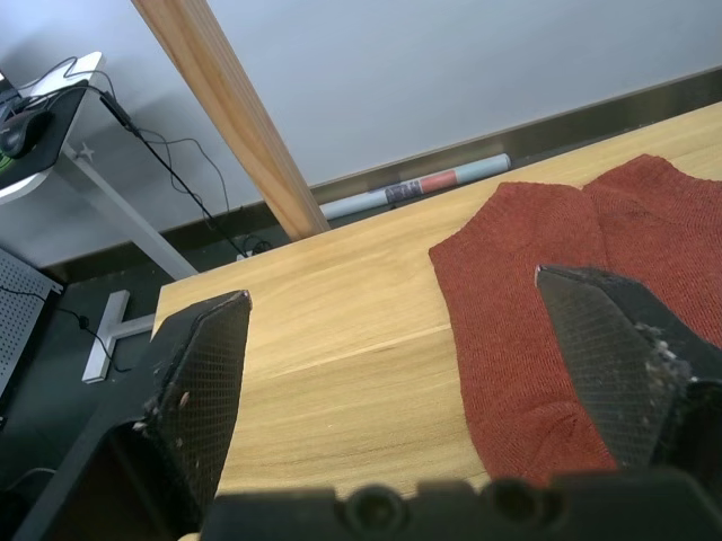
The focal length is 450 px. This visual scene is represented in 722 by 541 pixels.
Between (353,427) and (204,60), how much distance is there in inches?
8.84

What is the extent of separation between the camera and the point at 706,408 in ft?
0.201

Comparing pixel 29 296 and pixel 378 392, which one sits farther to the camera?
pixel 29 296

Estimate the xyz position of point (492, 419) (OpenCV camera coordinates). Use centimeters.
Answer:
(5.9, 7.1, 20.5)

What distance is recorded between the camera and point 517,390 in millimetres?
212

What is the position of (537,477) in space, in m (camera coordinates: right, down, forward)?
(0.071, 0.088, 0.184)

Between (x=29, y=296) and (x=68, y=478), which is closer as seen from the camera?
(x=68, y=478)

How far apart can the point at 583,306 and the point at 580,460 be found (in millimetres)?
134

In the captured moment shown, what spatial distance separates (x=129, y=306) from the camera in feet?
4.443

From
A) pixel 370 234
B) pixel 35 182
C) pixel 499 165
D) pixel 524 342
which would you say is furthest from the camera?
pixel 499 165

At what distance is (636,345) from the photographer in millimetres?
69

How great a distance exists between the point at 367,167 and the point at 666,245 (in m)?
1.027

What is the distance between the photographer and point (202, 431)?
2.92 inches

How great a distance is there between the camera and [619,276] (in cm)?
8.3

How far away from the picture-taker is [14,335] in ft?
4.153

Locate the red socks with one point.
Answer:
(540,328)

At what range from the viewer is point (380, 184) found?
125.2 centimetres
